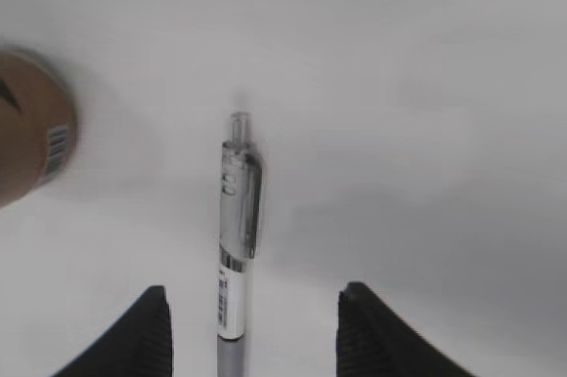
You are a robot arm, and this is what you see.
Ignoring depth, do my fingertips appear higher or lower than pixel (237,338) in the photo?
higher
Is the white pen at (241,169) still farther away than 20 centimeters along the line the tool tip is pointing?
no
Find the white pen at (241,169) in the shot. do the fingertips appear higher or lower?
lower
